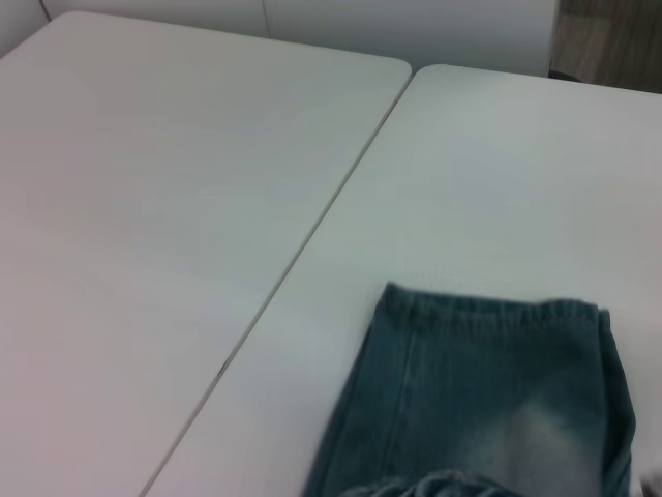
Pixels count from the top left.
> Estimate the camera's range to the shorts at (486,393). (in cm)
47.1 centimeters.
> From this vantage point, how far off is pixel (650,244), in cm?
54.4 centimeters.
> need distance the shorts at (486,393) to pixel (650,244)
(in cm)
20.7 centimeters.
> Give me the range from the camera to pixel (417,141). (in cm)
67.2 centimeters.
